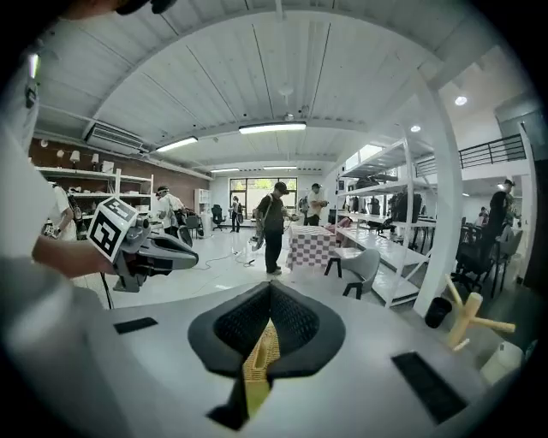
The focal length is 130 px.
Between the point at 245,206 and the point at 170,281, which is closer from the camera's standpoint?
the point at 170,281

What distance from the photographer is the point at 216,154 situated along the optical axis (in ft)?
12.536

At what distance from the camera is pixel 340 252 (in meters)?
2.623

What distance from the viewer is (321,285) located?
1070 millimetres

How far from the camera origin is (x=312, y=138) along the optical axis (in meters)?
2.854

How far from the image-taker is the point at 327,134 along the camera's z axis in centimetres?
260.9

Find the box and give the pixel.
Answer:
(259, 359)

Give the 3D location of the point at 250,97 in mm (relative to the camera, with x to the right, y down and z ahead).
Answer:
(-359, -1898, 1594)

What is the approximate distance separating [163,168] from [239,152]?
2.803m

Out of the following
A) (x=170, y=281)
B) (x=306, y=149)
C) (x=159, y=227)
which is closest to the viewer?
(x=170, y=281)

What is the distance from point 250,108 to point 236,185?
323.3 centimetres

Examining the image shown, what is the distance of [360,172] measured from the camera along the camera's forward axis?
7.051 ft

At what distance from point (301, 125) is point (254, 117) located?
0.975 meters

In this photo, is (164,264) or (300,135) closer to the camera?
(164,264)

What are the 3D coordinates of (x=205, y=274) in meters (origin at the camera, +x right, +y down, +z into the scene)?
(-1.176, 0.989, 1.983)

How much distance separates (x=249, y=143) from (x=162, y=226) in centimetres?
291.7

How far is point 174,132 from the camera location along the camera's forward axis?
223.5cm

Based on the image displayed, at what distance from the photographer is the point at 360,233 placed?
7.632 feet
